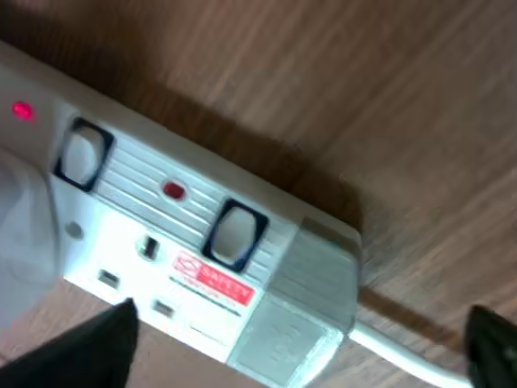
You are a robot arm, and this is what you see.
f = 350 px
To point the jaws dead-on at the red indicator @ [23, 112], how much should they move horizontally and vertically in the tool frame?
Left 8.7 cm; up 4.9 cm
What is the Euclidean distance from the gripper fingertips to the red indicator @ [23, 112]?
About 10.6 cm
